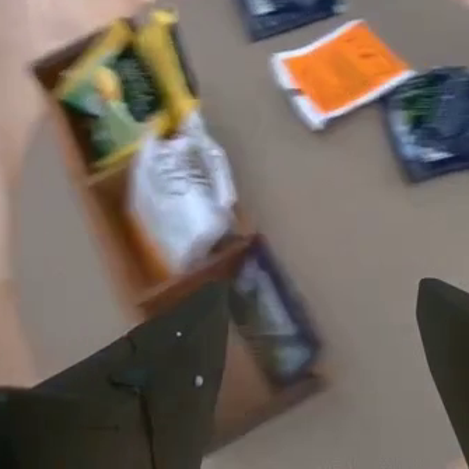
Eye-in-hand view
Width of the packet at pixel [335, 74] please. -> 7.9 cm.
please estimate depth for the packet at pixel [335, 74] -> 31.5 cm.
